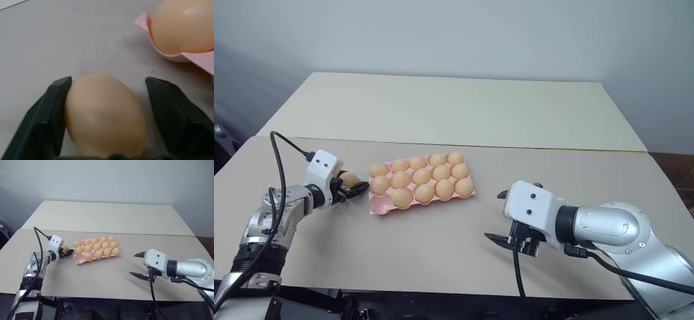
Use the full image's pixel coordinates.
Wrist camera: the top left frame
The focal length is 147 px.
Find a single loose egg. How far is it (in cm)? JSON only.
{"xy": [105, 114], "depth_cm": 6.8}
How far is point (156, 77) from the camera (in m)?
0.10
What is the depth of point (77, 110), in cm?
7.1
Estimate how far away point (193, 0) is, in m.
0.07
